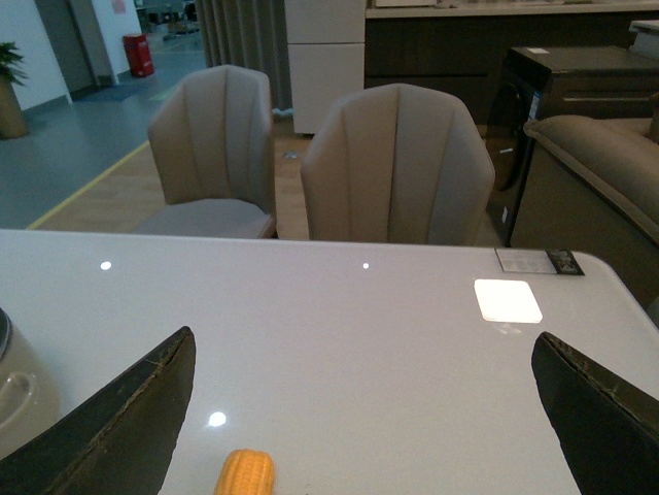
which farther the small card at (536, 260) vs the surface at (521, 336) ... The small card at (536, 260).
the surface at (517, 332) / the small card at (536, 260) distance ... 8.4 inches.
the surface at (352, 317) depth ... 24.8 inches.
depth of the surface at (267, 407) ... 19.4 inches.
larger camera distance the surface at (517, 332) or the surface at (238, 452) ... The surface at (517, 332).
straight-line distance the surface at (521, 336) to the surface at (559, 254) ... 10.3 inches.
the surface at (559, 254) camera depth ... 30.2 inches.
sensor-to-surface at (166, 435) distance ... 3.3 inches.
